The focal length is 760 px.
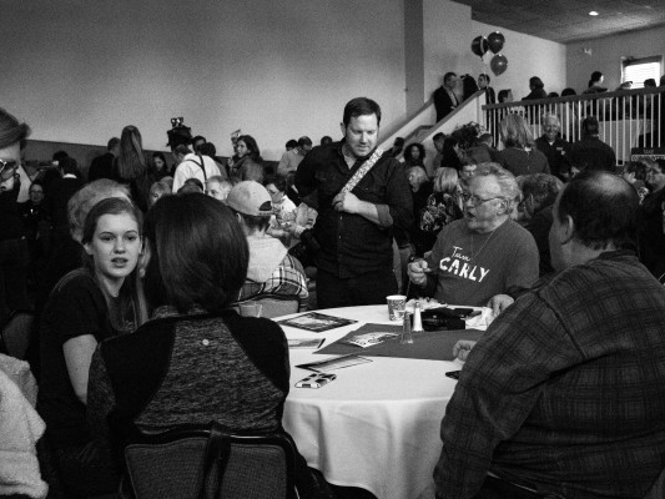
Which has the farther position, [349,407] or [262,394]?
[349,407]

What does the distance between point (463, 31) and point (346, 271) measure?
12471mm

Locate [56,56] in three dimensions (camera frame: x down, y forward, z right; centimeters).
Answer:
(-252, 988, -361)

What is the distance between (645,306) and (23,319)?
6.16ft

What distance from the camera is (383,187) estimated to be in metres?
3.70

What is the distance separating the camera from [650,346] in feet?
5.30

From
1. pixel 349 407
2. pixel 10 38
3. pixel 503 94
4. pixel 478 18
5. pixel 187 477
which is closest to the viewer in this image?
pixel 187 477

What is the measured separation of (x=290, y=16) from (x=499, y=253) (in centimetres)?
1017

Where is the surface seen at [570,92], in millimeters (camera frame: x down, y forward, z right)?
(-2505, 12127, 3812)

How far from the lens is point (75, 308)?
2.19 metres

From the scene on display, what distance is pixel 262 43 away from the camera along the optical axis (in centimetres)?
1223

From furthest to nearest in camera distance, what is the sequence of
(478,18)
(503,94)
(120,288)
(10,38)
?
(478,18) → (503,94) → (10,38) → (120,288)

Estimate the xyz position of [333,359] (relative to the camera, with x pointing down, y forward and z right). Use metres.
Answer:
(0.35, 2.39, 0.00)

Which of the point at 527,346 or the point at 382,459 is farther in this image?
the point at 382,459

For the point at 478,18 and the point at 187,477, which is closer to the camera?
the point at 187,477

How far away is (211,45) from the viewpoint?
1154 cm

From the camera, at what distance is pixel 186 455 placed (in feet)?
4.98

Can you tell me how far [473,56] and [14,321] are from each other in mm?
14027

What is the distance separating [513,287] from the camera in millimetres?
3153

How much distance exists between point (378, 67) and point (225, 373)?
43.1 ft

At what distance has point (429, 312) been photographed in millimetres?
2840

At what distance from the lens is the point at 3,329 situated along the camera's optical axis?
244cm

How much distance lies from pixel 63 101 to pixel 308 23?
4667 mm
